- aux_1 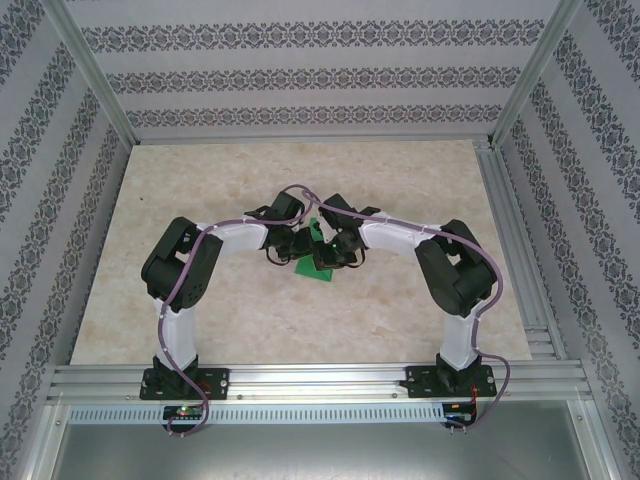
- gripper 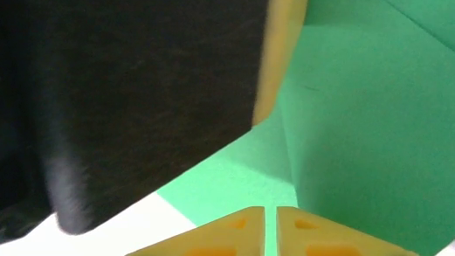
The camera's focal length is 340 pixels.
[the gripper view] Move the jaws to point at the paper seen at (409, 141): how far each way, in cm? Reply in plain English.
Shift 3.5cm right and 2.3cm up.

